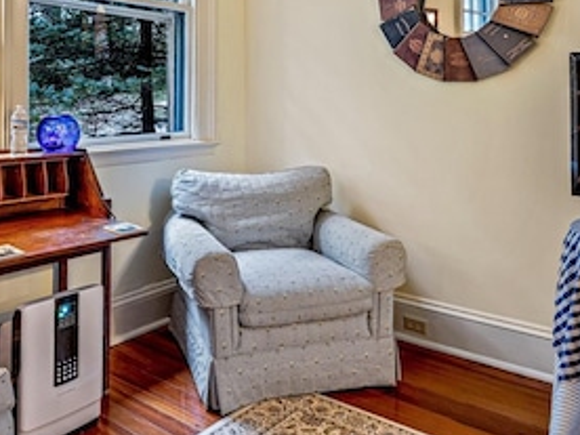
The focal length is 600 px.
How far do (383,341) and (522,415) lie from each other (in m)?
0.57

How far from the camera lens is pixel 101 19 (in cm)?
288

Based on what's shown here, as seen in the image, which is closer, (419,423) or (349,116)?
(419,423)

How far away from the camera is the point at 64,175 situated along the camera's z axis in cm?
254

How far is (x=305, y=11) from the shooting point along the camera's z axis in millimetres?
3319

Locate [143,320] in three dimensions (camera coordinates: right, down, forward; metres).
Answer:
(-0.79, 0.53, 3.24)

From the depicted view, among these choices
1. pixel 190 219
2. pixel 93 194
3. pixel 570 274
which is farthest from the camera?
pixel 190 219

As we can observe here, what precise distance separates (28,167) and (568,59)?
2315 millimetres

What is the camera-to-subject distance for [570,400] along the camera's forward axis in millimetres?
2161

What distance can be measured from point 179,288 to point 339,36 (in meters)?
1.57

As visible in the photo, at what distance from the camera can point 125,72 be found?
306 centimetres

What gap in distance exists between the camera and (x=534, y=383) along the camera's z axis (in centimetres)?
294

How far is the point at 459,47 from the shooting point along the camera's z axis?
2848 mm

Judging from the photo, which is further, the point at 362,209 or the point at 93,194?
the point at 362,209

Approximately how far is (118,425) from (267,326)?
0.68 metres

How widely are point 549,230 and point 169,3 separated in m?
2.17

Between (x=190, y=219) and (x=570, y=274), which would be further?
(x=190, y=219)

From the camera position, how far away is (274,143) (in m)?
3.60

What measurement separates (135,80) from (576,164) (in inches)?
83.0

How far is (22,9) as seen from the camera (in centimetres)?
239

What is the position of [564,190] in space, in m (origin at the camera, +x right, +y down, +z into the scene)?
(1.15, -0.14, 2.75)

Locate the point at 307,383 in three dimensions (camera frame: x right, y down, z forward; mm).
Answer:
(53, 664, 2663)

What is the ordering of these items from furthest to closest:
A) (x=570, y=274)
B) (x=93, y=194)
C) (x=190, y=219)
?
1. (x=190, y=219)
2. (x=93, y=194)
3. (x=570, y=274)
